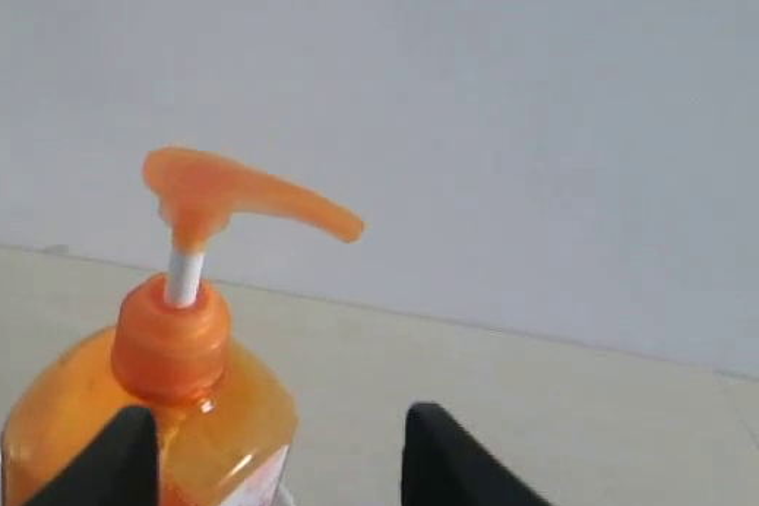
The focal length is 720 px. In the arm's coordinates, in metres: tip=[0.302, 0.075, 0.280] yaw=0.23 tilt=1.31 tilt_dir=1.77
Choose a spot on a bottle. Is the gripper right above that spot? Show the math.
Bottle: at (168, 357)
Going straight down, the gripper lands: below the picture
Gap right in the picture ≈ -0.025 m
Gap up in the picture ≈ 0.080 m
Picture right, in the arm's axes = (cos(yaw), sin(yaw)) = (cos(0.23), sin(0.23)) = (0.974, 0.228)
Picture up, in the arm's axes = (-sin(yaw), cos(yaw)) = (-0.228, 0.974)
Move = gap right × picture right + gap up × picture up = -0.025 × (0.974, 0.228) + 0.080 × (-0.228, 0.974) = (-0.043, 0.072) m
New position = tip + move = (0.302, 0.075) + (-0.043, 0.072) = (0.259, 0.147) m
Length of the move = √((-0.043)² + 0.072²) = 0.084 m
Lined up (within 0.02 m)? 0.084 ≥ 0.02, so no
